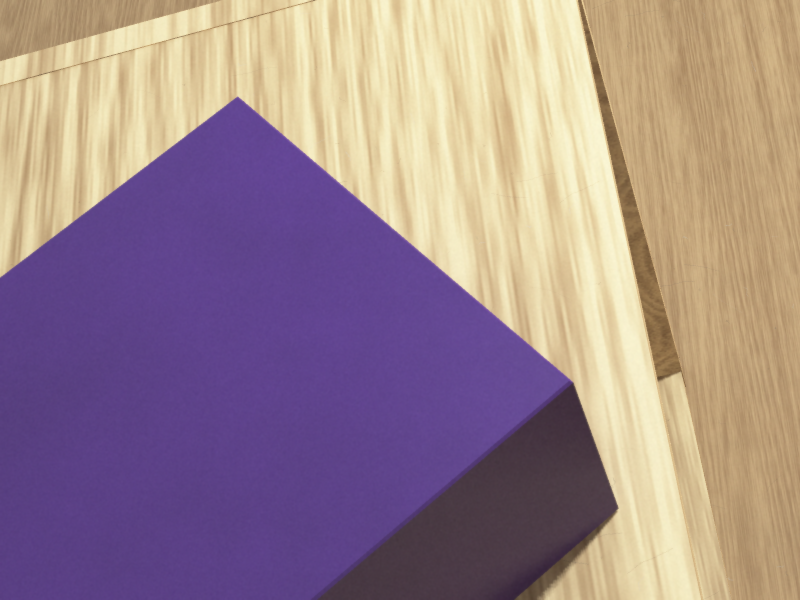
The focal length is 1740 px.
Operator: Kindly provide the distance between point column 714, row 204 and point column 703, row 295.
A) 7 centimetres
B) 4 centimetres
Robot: A) 7 centimetres
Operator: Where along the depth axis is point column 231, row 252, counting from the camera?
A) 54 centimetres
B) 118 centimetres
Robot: A) 54 centimetres
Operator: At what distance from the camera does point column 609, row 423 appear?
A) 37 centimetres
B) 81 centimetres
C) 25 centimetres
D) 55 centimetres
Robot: D) 55 centimetres
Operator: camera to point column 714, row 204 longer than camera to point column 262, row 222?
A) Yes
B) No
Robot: A) Yes
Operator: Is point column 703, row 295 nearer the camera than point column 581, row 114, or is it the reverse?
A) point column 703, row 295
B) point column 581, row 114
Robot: B) point column 581, row 114
